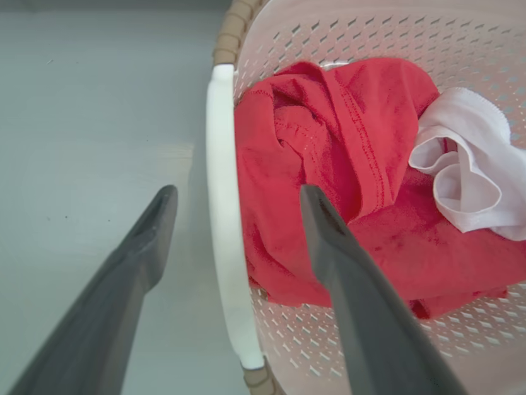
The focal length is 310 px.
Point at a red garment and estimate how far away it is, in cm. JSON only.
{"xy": [326, 122], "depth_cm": 18.9}
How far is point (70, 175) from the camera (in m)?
0.24
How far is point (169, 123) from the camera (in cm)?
25.8
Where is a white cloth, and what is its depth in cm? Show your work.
Location: (499, 188)
Opposite edges: (446, 218), (517, 148)
Size in the image = √((517 − 446)² + (218 − 148)²) = 100 px
Real size ≈ 5.9 cm
Distance = focal length × real size / size in the image = 310 × 5.9 / 100 = 18.3 cm
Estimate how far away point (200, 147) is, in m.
0.26
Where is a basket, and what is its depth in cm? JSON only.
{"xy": [511, 23], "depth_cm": 19.0}
